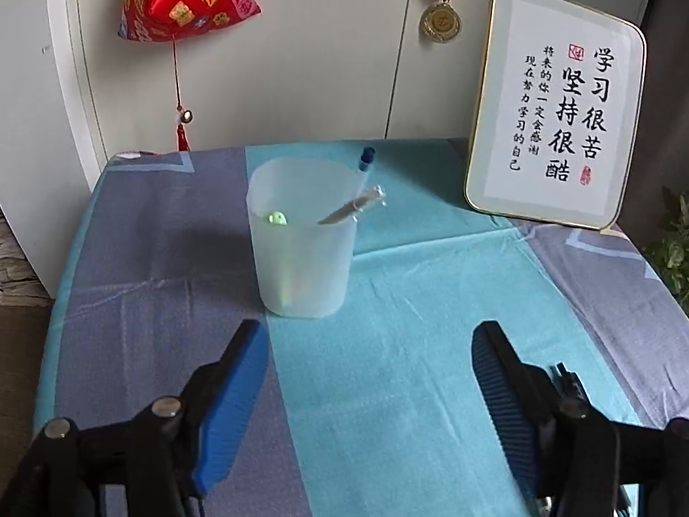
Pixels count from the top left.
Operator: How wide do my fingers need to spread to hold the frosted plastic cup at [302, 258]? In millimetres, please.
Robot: Looks like 63 millimetres.
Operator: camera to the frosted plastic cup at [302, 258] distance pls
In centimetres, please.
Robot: It's about 24.3 centimetres away.
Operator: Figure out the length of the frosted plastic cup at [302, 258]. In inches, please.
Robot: About 4.4 inches.
